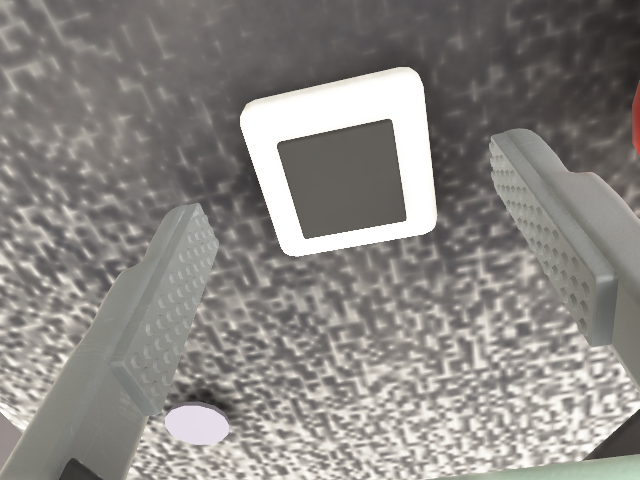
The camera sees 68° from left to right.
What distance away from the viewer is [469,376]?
0.196m

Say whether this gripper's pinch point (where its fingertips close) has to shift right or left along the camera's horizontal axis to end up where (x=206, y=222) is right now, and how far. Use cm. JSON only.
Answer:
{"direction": "left", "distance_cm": 3.9}

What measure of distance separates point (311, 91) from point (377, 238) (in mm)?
48

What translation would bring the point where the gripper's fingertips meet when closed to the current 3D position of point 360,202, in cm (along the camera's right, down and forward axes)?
(0.5, 0.2, 0.0)

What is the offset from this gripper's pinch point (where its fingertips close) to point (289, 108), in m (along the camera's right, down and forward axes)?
(-0.015, -0.021, -0.010)

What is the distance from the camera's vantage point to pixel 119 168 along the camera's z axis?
0.479 ft

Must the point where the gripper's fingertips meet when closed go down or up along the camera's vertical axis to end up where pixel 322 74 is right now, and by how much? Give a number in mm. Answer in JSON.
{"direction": "up", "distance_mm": 32}

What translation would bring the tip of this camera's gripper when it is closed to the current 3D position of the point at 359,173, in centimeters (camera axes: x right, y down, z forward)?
(0.4, -0.5, -0.5)

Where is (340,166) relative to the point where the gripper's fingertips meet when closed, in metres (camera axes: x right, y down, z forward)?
(-0.001, -0.007, -0.006)

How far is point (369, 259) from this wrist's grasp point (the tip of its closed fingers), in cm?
3.7

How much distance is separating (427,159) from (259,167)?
1.84 inches

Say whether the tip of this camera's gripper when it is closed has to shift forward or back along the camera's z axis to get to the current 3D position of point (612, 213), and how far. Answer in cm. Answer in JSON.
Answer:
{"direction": "back", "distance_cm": 5.0}

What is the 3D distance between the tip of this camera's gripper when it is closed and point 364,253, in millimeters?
34

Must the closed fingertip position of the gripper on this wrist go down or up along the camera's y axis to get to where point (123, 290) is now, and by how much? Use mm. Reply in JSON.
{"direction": "down", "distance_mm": 24}

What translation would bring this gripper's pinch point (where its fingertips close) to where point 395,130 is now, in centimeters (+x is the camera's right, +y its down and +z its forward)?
(1.3, -1.6, -0.9)

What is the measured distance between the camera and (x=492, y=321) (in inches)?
7.05

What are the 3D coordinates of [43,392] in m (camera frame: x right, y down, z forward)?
(-0.120, 0.066, 0.206)

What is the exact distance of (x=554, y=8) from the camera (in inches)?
4.70

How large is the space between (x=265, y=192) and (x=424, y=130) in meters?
0.048

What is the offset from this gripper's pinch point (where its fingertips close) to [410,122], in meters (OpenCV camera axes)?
(0.017, -0.018, -0.010)
